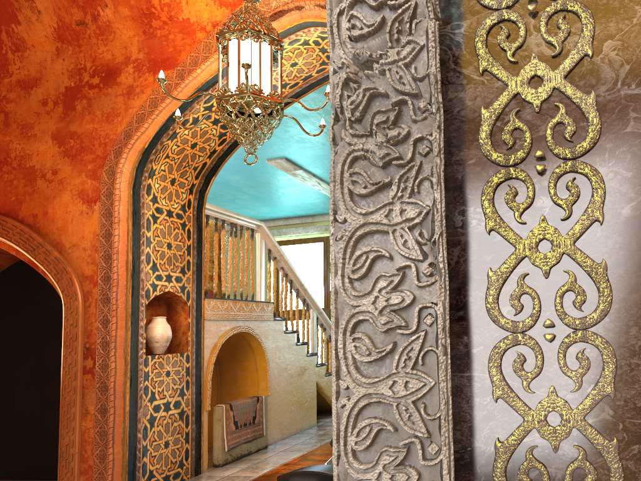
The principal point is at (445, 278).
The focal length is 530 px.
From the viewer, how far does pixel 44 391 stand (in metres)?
6.12

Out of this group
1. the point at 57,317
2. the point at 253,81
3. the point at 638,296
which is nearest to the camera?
the point at 638,296

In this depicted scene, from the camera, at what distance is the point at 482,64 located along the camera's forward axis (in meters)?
1.14

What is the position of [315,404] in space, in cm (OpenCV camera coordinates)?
(-215, 206, 876)

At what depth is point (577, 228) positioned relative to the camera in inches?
41.9

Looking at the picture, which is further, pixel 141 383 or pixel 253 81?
pixel 141 383

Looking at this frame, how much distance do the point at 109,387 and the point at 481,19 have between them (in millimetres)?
5149

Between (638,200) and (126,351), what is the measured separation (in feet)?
17.4

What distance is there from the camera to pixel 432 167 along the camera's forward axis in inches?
41.4

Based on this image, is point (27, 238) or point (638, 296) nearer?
point (638, 296)

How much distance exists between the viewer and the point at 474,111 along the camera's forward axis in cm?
114

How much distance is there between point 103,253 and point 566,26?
17.6 feet

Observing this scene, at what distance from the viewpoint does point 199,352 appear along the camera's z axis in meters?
6.04

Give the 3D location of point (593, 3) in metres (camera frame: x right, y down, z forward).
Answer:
(0.29, -0.57, 1.10)

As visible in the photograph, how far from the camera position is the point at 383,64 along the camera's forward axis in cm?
108

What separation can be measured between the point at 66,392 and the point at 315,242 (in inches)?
334

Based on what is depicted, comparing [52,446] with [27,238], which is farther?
[52,446]

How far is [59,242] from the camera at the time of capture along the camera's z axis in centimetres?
527

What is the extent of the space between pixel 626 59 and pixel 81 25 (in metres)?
6.15

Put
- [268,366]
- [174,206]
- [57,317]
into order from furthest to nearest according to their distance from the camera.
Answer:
1. [268,366]
2. [57,317]
3. [174,206]

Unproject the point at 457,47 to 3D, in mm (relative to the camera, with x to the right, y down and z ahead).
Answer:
(9, -502, 1158)

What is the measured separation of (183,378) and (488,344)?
5587mm

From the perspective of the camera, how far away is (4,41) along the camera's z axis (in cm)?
545
